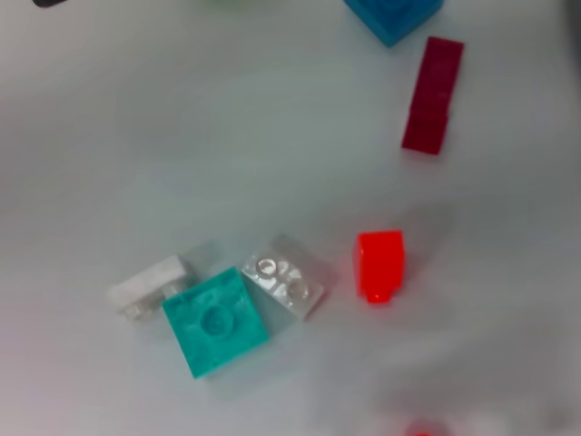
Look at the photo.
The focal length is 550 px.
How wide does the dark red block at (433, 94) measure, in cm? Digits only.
1.6
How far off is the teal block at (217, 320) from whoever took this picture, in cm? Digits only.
21.3
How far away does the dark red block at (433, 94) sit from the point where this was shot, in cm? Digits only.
23.2
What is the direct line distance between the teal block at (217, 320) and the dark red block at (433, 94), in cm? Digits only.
12.9
